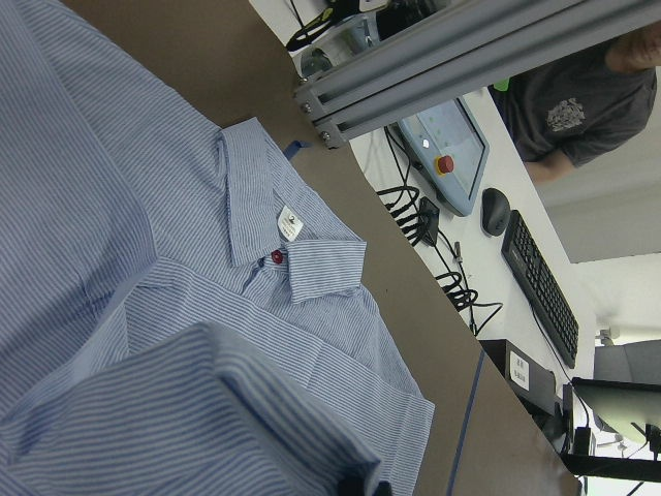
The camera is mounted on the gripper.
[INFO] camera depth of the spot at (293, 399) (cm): 17.0
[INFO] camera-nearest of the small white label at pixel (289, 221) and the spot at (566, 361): small white label at pixel (289, 221)
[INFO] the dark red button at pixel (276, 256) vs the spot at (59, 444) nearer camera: spot at (59, 444)
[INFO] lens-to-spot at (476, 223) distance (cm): 95.9
